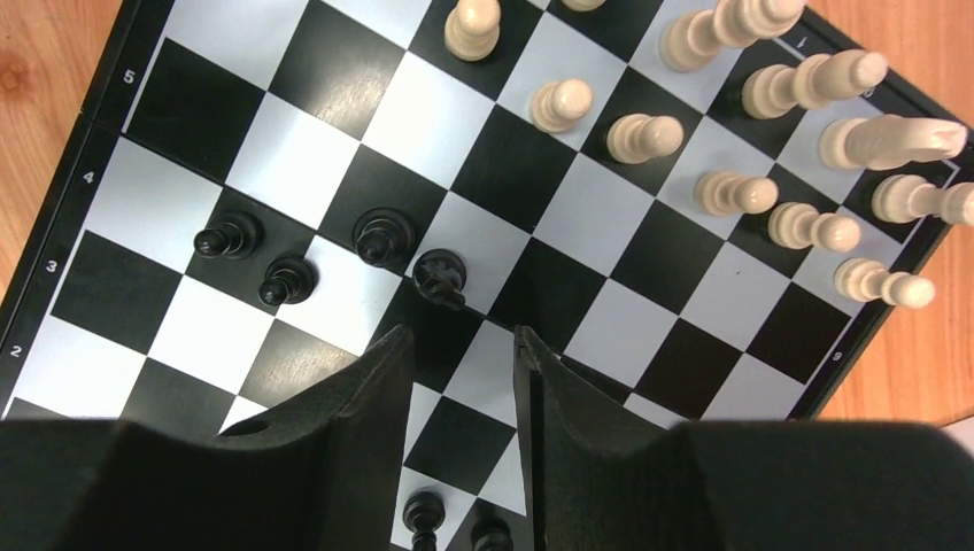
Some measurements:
Depth of the board near 295,111 from the viewer in cm? ~15.1 centimetres.
Does the black chessman near 231,238 fit in 3 centimetres of space side to side? (yes/no) Yes.
What's the range from the camera to the black chessman near 231,238 in cm? ~14.8 centimetres.
